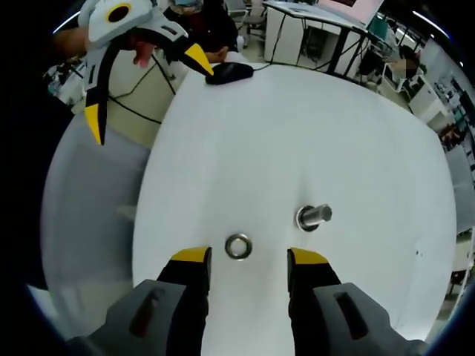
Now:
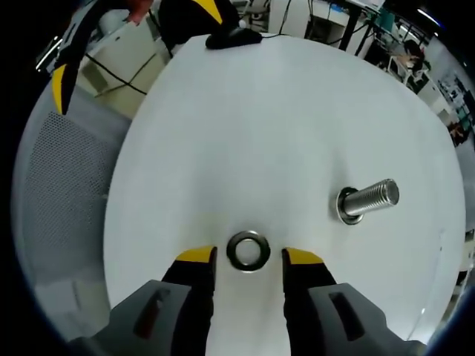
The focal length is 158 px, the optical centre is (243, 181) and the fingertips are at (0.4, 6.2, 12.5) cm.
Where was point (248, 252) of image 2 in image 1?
[238, 247]
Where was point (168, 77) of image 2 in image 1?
[177, 111]
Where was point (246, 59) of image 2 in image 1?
[239, 93]
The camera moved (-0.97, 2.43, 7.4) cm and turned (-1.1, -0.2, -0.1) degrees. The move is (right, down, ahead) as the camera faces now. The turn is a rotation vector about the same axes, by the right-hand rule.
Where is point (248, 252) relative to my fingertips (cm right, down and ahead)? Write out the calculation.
Match in image 1: (238, 247)
Lens distortion: small
With the camera's turn undone = (238, 247) rotated by (1.1, 0.2, 0.1) degrees = (238, 243)
Disparity in x = 238 − 248 = -10 px
Pixels from centre = 238 − 243 = -5 px
Depth = (focal length × move right − pixels from centre × move ahead) / disparity = (158 × (-0.97) − (-5) × 7.4) / (-10) = (-153.26 − (-37)) / (-10) = -116.26 / (-10) = 11.6 cm
Right of the camera ≈ 0.5 cm
Down from the camera ≈ 5.6 cm
From the fingertips = (right, down, depth) − fingertips = (0.5, 5.6, 11.6) − (0.4, 6.2, 12.5) = (0.1, -0.6, -0.9) cm
Between the fingers? yes
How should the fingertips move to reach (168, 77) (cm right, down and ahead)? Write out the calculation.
Match in image 1: (177, 111)
Lens distortion: too large to triangulate
Depth ≈ 19.0 cm
Right of the camera ≈ -11.8 cm
Down from the camera ≈ -16.5 cm
From the fingertips = (right, down, depth) − fingertips = (-11.8, -16.5, 19.0) − (0.4, 6.2, 12.5) = (-12.2, -22.7, 6.5) cm
Between the fingers? no
